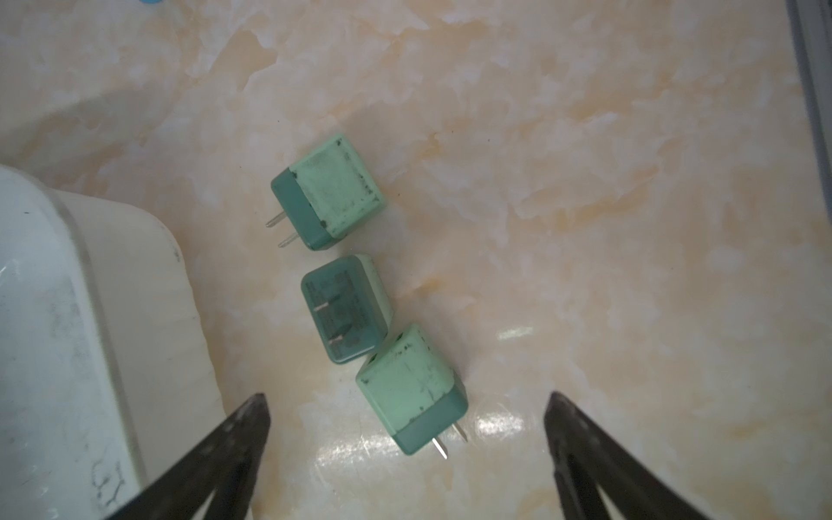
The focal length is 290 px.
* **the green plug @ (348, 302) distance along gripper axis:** 4 cm
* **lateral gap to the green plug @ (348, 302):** 3 cm to the left
